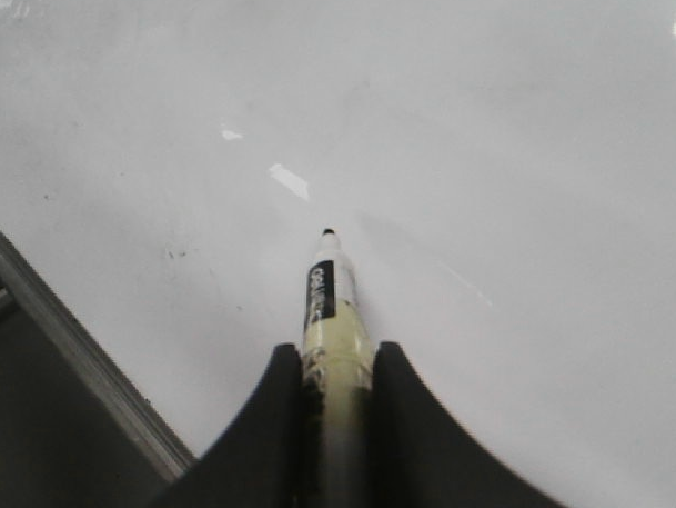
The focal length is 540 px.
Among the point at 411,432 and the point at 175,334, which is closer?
the point at 411,432

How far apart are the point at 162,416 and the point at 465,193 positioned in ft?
0.568

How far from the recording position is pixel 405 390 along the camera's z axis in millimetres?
91

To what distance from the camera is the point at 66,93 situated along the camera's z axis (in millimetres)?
309

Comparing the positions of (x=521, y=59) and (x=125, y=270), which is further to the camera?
(x=125, y=270)

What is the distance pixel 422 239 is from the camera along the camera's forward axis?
0.211 meters

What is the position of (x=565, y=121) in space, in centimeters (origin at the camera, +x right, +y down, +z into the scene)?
(8.1, -4.7, 19.3)

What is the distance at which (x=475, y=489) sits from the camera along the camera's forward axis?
0.066 meters

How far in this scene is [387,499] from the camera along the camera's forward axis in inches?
3.40

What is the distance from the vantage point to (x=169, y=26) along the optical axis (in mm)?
279

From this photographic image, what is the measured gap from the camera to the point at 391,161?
0.219 m

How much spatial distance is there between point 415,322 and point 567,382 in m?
0.056

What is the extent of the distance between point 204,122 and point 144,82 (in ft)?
0.161

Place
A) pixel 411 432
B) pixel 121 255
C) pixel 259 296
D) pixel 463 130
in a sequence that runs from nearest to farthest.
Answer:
1. pixel 411 432
2. pixel 463 130
3. pixel 259 296
4. pixel 121 255

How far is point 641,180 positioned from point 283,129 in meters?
0.143

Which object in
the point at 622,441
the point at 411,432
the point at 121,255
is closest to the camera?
the point at 411,432

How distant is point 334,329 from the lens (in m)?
0.113

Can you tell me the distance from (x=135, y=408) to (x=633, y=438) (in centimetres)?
21.2

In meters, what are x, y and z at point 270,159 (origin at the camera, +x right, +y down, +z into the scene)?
(-0.031, -0.043, 0.244)

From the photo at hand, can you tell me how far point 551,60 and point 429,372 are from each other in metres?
0.123

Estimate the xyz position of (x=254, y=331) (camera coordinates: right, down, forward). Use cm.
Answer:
(-3.7, 3.4, 24.2)

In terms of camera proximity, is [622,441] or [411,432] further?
[622,441]

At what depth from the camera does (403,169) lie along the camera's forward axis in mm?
217
